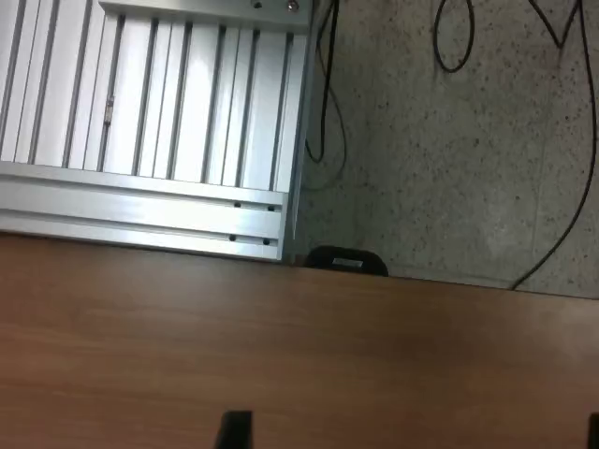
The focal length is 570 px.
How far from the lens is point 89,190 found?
48.7 centimetres

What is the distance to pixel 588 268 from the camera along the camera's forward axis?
3.995 feet

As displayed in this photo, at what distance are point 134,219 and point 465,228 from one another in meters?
0.888

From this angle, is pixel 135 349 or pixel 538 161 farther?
pixel 538 161

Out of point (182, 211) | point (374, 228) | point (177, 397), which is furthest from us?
point (374, 228)

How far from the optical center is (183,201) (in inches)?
19.05

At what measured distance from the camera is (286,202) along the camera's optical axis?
0.479 m

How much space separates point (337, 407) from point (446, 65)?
0.926m

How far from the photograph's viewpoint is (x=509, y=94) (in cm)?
124.5

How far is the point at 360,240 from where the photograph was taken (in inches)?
47.94

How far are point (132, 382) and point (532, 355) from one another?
37.3 cm

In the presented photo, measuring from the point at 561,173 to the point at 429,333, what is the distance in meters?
0.847

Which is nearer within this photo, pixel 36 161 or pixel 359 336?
pixel 36 161

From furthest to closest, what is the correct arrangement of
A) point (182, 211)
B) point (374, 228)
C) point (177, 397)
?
point (374, 228) > point (177, 397) > point (182, 211)

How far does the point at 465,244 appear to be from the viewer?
1218mm

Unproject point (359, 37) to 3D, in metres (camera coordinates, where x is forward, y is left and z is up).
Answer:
(1.251, -0.133, 0.410)

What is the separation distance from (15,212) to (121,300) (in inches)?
4.78

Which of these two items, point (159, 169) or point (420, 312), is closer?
point (159, 169)

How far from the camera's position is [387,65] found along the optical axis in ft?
4.092

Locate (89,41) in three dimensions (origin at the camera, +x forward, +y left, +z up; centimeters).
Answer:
(50.2, 18.2, 16.1)

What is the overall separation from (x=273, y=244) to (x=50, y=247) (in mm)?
222

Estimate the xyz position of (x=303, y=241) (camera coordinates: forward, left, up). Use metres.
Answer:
(1.218, -0.011, -0.033)

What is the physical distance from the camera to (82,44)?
1.645 feet
